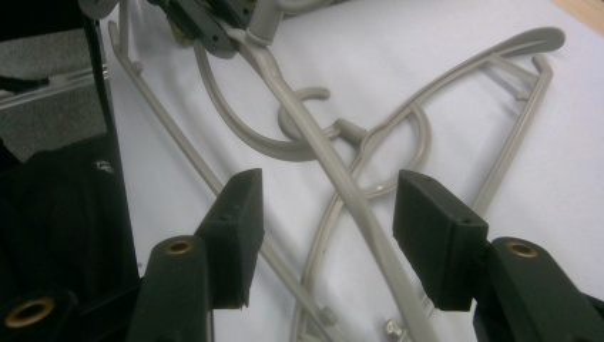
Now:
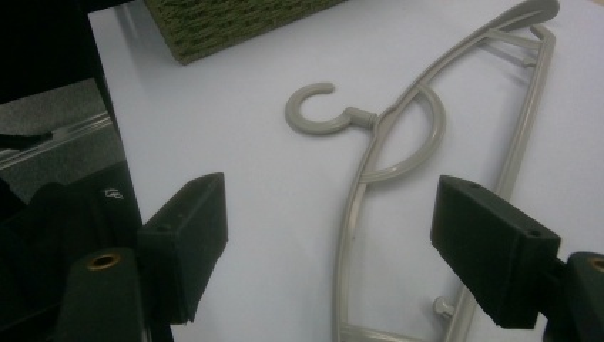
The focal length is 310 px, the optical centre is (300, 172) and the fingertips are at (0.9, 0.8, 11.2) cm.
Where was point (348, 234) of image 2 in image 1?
[319, 245]
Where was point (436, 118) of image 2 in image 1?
[422, 141]
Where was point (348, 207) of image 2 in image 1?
[323, 222]
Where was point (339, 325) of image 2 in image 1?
[297, 335]
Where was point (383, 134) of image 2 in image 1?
[370, 151]
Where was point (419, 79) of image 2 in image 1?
[414, 97]
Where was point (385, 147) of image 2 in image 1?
[369, 164]
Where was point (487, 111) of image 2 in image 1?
[474, 140]
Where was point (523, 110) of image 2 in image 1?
[508, 142]
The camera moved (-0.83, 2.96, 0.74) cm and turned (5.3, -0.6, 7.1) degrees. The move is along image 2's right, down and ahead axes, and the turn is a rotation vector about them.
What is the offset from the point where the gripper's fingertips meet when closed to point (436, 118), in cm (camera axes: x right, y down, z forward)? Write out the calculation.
Same point in image 1: (422, 141)
Lens distortion: small
Without the rotation = (422, 141) rotated by (-5.3, 0.6, -7.1) degrees = (422, 155)
Disparity in y = 155 − 118 = 37 px
Pixels from centre = 155 − 172 = -17 px
Depth = (focal length × move down − pixels from centre × move ahead) / disparity = (310 × 2.96 − (-17) × 0.74) / 37 = (917.6 − (-12.58)) / 37 = 930.18 / 37 = 25.1 cm
Right of the camera = (x − centre x) × depth / focal length = (436 − 300) × 25.1 / 310 = 11.0 cm
Down from the camera = (y − centre y) × depth / focal length = (118 − 172) × 25.1 / 310 = -4.4 cm
Offset = (right, down, depth) − fingertips = (11.0, -4.4, 25.1) − (0.9, 0.8, 11.2) = (10.1, -5.2, 13.9) cm
If I closed now, would that point be between the fingertips? no
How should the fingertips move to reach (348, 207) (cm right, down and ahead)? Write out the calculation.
Same point in image 1: (323, 222)
Lens distortion: small
Without the rotation = (323, 222) rotated by (-5.3, 0.6, -7.1) degrees = (335, 248)
Disparity in y = 248 − 207 = 41 px
Pixels from centre = 248 − 172 = 76 px
Depth = (focal length × move down − pixels from centre × move ahead) / disparity = (310 × 2.96 − 76 × 0.74) / 41 = (917.6 − 56.24) / 41 = 861.36 / 41 = 21.0 cm
Right of the camera = (x − centre x) × depth / focal length = (348 − 300) × 21.0 / 310 = 3.3 cm
Down from the camera = (y − centre y) × depth / focal length = (207 − 172) × 21.0 / 310 = 2.4 cm
Offset = (right, down, depth) − fingertips = (3.3, 2.4, 21.0) − (0.9, 0.8, 11.2) = (2.4, 1.6, 9.8) cm
If I closed now, would that point be between the fingertips? no
